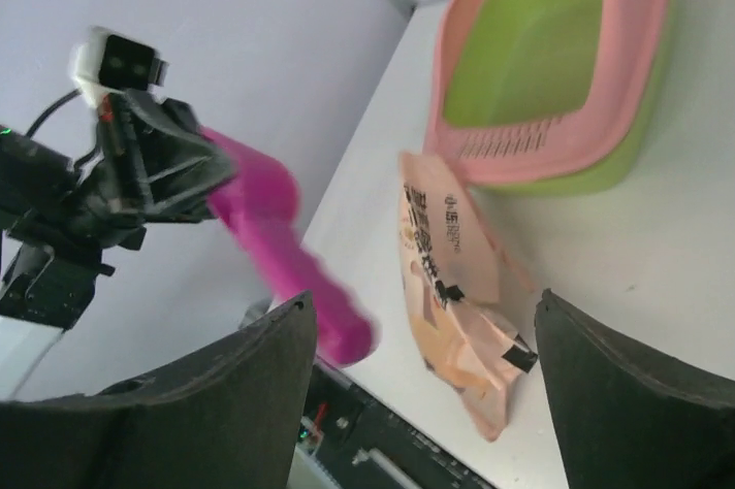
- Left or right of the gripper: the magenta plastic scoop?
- left
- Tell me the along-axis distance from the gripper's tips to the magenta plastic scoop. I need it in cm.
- 9.7cm
